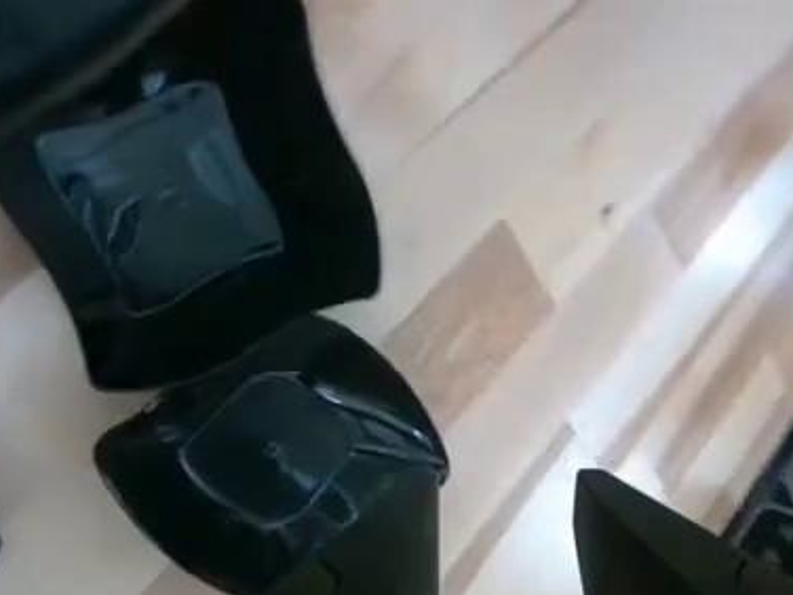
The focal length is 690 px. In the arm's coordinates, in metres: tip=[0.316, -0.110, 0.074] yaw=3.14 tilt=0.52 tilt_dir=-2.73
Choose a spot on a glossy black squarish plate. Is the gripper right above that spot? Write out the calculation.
Glossy black squarish plate: pixel (264, 454)
Where the gripper would land: (314, 401)
Offset right in the picture ≈ -0.016 m
Offset up in the picture ≈ -0.015 m
Picture right, in the arm's axes = (cos(yaw), sin(yaw)) = (cos(3.14), sin(3.14)) = (-1.000, 0.002)
Picture up, in the arm's axes = (-sin(yaw), cos(yaw)) = (-0.002, -1.000)
Move = offset right × picture right + offset up × picture up = -0.016 × (-1.000, 0.002) + (-0.015) × (-0.002, -1.000) = (0.016, 0.015) m
Goal = tip + move = (0.316, -0.110) + (0.016, 0.015) = (0.332, -0.095) m
Distance to move = √(0.016² + 0.015²) = 0.022 m
Lined up (within 0.02 m)? 0.022 ≥ 0.02, so no
